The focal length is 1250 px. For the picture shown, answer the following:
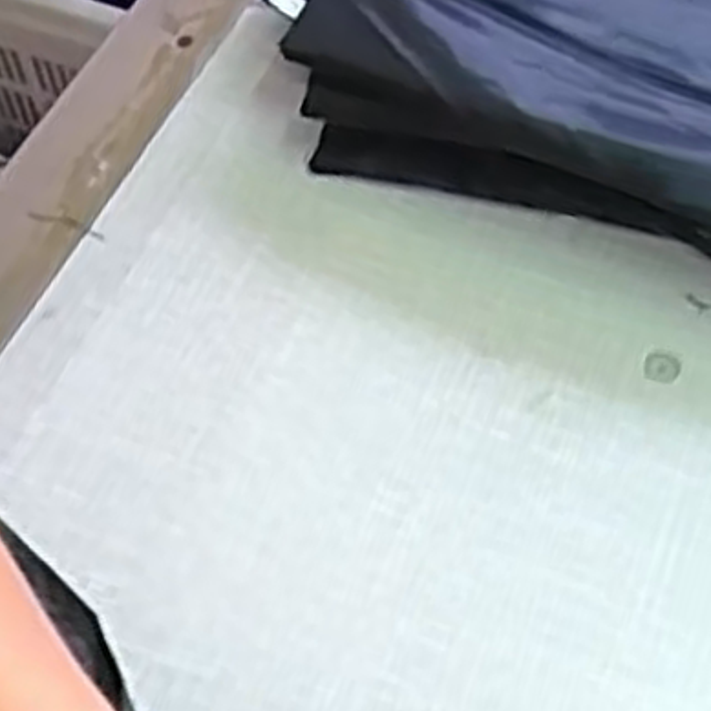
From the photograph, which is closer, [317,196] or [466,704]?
[466,704]

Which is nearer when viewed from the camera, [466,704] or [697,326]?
[466,704]

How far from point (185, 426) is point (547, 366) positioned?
0.136 m

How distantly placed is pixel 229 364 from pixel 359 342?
0.049 meters

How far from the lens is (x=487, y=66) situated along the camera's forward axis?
1.688 ft

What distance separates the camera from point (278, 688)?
16.22 inches

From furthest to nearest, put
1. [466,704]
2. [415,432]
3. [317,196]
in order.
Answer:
[317,196]
[415,432]
[466,704]

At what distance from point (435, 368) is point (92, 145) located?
0.176 meters

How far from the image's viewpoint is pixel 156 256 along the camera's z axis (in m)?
0.505

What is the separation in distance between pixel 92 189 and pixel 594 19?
0.228 m

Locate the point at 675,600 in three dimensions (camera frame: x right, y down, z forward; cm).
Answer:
(10.9, 8.4, 41.9)

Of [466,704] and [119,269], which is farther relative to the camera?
[119,269]

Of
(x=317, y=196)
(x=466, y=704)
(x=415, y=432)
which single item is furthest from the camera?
(x=317, y=196)

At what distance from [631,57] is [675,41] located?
0.024 m

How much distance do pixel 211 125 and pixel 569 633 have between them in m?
0.270

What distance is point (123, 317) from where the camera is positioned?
491 mm

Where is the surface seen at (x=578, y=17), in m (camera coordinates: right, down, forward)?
(0.098, -0.149, 0.538)

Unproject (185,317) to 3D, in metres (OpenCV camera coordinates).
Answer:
(-0.064, -0.015, 0.489)

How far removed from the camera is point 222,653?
1.371 feet

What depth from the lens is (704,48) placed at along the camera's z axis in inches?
20.68

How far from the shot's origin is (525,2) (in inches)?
21.22

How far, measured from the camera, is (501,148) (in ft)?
1.612

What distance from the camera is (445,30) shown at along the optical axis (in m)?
0.526
